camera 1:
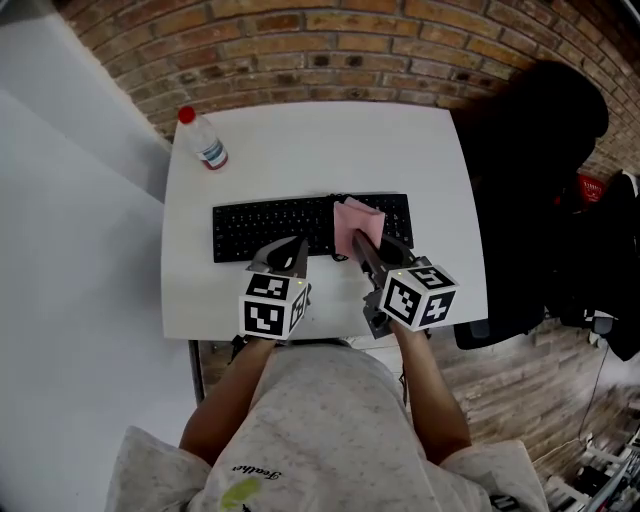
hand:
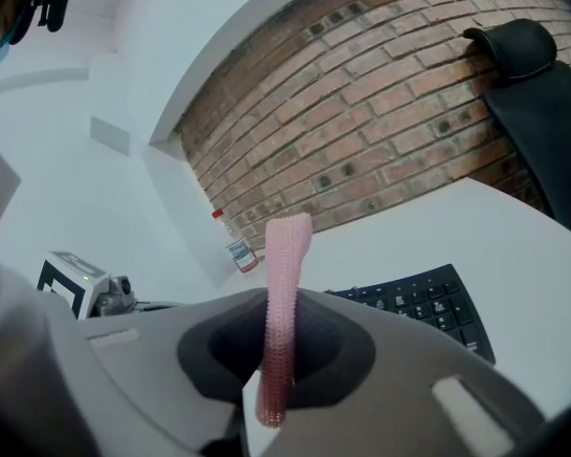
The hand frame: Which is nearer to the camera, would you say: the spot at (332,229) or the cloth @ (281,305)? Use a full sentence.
Of the spot at (332,229) and the cloth @ (281,305), the shallower in depth is the cloth @ (281,305).
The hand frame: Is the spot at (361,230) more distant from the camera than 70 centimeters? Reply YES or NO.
NO
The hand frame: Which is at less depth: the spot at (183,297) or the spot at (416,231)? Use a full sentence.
Measured from the camera, the closer of the spot at (183,297) and the spot at (416,231) is the spot at (416,231).
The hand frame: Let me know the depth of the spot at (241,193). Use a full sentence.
The range from the camera to the spot at (241,193) is 59.3 centimeters.
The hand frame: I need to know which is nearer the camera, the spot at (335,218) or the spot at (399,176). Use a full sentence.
The spot at (335,218) and the spot at (399,176) differ in depth, and the closer of them is the spot at (399,176).
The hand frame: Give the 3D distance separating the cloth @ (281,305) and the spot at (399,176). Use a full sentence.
The distance of the cloth @ (281,305) from the spot at (399,176) is about 44.7 centimeters.
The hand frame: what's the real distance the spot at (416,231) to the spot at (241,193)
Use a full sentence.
The segment joining the spot at (416,231) and the spot at (241,193) has a length of 56.5 centimeters.
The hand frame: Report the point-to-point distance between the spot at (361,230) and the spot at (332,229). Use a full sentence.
The distance from the spot at (361,230) to the spot at (332,229) is 11.6 centimeters.
